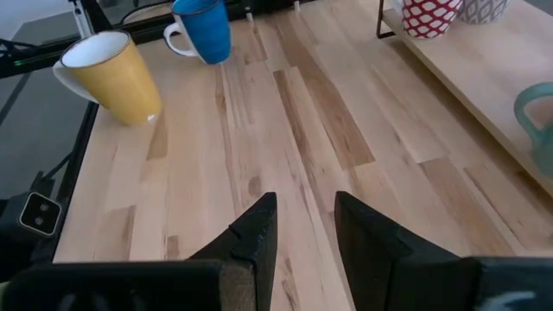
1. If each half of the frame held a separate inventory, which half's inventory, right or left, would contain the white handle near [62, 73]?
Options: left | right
left
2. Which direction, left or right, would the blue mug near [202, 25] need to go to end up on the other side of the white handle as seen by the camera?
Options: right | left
left
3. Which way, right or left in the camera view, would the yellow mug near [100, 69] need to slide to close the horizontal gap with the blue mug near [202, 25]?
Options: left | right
right
